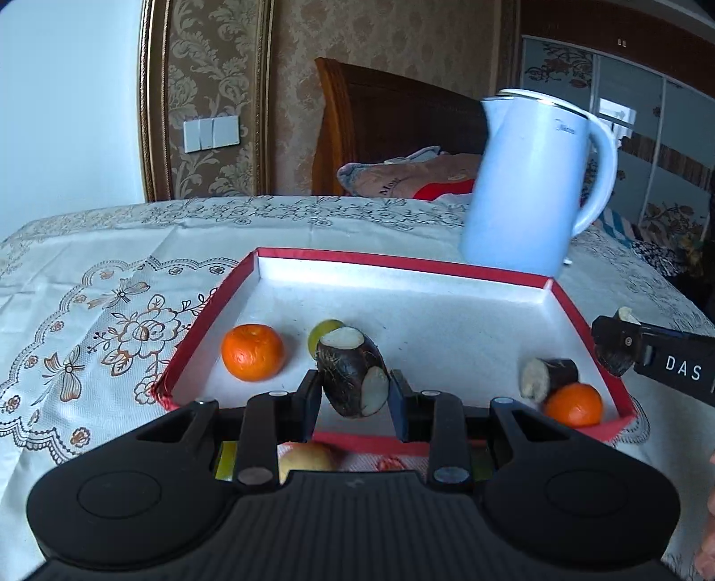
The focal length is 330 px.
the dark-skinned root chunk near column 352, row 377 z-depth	13.5 cm.
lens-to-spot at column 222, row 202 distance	53.4 cm.
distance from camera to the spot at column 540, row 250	35.2 cm.
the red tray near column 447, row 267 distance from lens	31.6 cm.
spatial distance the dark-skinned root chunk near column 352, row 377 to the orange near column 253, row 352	9.6 cm.
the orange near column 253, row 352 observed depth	20.7 cm.
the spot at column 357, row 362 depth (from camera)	13.7 cm.
